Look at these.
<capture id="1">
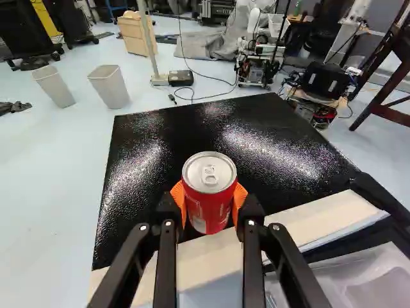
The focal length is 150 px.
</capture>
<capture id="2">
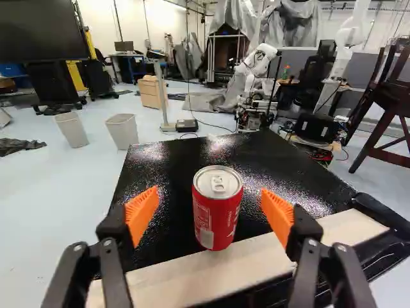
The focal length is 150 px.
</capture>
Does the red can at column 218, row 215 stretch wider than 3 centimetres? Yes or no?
yes
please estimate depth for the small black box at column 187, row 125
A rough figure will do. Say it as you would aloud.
two hundred forty-eight centimetres
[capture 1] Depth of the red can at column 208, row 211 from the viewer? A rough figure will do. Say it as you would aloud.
seventeen centimetres
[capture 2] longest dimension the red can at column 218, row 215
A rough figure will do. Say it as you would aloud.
eleven centimetres
